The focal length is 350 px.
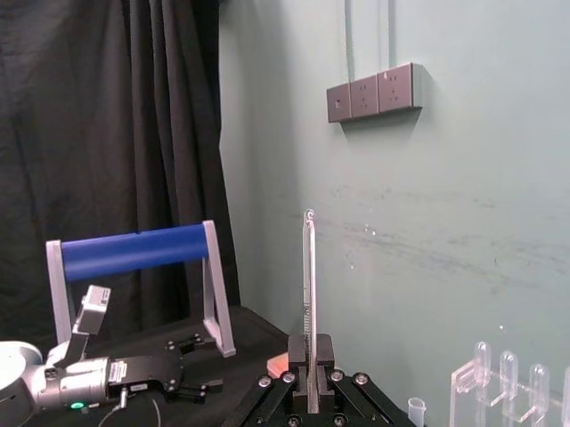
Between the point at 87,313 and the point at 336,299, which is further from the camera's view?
the point at 336,299

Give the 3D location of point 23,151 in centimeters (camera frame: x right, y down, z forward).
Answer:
(-88.6, -22.6, 116.2)

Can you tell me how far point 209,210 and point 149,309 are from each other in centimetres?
42.6

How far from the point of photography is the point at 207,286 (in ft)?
2.623

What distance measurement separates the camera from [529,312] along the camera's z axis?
61.9cm

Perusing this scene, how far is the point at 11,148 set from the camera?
115.1 cm

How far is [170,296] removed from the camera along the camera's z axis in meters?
1.212

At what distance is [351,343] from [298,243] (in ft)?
1.188

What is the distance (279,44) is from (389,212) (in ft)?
2.155

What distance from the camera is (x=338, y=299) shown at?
1063 mm

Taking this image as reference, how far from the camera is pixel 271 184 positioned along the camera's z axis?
4.206 ft

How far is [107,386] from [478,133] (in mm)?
727

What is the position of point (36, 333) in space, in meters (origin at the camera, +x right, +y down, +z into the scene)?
(-0.904, 0.409, 1.243)

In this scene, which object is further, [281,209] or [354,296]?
[281,209]

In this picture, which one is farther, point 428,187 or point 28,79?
point 28,79

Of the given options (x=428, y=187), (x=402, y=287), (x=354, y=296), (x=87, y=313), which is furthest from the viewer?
(x=354, y=296)

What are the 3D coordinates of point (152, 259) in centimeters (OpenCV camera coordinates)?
(-26.3, 7.8, 67.9)

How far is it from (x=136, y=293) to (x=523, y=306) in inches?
44.02

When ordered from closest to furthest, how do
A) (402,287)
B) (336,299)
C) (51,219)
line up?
(402,287), (336,299), (51,219)

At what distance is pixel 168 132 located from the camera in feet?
3.549

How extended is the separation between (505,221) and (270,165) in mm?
809

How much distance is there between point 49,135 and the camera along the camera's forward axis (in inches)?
46.25

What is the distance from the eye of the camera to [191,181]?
1.031m
